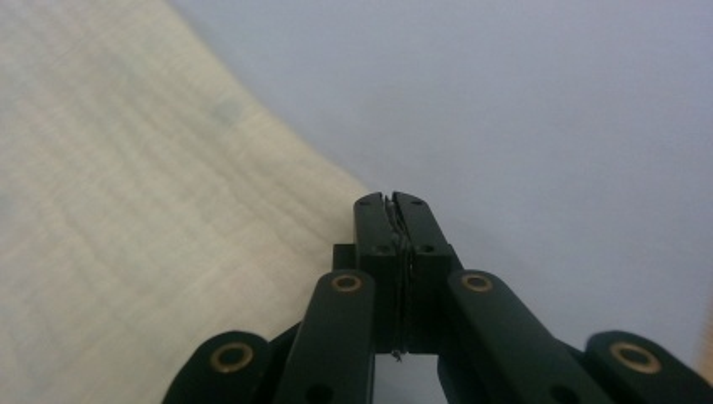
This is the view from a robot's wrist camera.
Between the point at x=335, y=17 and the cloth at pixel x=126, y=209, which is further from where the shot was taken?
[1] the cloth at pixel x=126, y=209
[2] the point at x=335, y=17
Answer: 2
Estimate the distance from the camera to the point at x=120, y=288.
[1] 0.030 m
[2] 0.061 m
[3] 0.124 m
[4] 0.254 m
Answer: 3
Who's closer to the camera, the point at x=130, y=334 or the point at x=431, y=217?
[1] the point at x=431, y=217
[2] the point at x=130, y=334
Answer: 1
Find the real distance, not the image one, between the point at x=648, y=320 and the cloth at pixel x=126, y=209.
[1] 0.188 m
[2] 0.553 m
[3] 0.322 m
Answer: 1
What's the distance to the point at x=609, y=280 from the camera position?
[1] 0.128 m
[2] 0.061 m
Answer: 1
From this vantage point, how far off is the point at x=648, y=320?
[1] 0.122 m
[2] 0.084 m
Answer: 1
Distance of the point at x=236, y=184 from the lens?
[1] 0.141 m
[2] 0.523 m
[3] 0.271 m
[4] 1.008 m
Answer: 1
